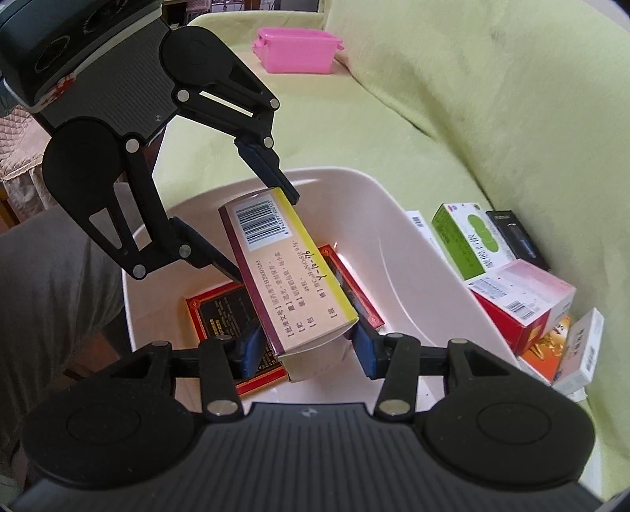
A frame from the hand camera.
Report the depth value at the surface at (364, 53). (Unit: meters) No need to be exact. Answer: Maybe 0.70 meters.
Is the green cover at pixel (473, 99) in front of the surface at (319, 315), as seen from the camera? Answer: No.
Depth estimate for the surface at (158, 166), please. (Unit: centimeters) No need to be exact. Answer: 45 centimeters from the camera.
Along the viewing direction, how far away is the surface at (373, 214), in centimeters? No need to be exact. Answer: I'd say 27 centimeters.
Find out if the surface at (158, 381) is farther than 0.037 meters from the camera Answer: Yes.
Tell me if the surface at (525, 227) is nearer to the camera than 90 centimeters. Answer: Yes.
